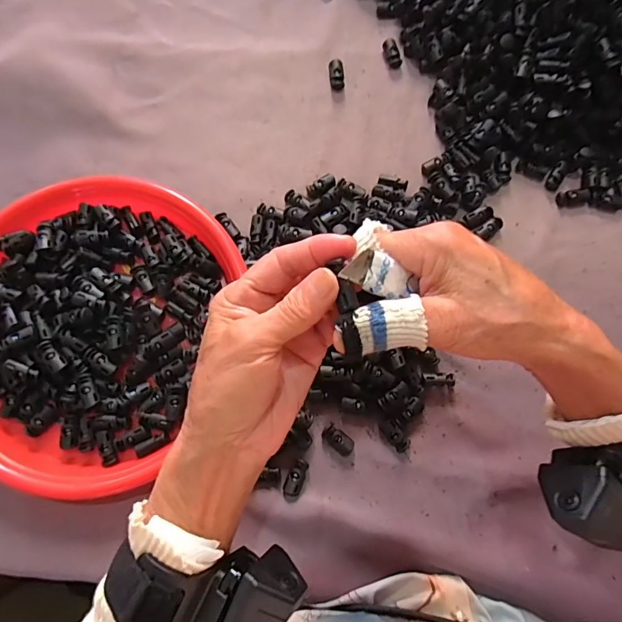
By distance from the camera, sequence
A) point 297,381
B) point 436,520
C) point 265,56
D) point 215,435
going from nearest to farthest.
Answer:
point 215,435 < point 297,381 < point 436,520 < point 265,56

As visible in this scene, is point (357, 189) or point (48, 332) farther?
point (357, 189)

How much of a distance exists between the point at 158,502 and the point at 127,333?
17.3 centimetres

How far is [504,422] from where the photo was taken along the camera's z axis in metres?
0.361

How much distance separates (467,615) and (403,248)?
0.280 meters

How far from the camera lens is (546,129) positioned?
0.392 m

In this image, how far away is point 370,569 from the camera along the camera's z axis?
334 millimetres

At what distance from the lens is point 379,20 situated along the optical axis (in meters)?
0.444

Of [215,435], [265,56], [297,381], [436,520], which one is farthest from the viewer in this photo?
[265,56]

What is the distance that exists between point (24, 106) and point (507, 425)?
53.0cm

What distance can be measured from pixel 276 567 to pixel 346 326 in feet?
0.458

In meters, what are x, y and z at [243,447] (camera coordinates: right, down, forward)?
(-0.034, 0.069, 0.217)

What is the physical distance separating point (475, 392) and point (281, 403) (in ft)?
0.685

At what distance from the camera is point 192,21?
442mm

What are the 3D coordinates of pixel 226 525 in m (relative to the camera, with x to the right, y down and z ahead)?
(-0.046, 0.116, 0.231)

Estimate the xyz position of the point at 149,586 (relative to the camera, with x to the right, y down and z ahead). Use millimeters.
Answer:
(-77, 132, 204)

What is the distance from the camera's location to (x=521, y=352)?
0.203 metres

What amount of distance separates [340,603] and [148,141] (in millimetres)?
435

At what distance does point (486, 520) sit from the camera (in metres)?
0.344

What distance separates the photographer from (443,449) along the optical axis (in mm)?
355

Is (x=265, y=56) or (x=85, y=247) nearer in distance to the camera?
(x=85, y=247)

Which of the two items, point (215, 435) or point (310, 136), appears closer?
point (215, 435)

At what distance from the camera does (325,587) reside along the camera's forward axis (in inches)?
13.07
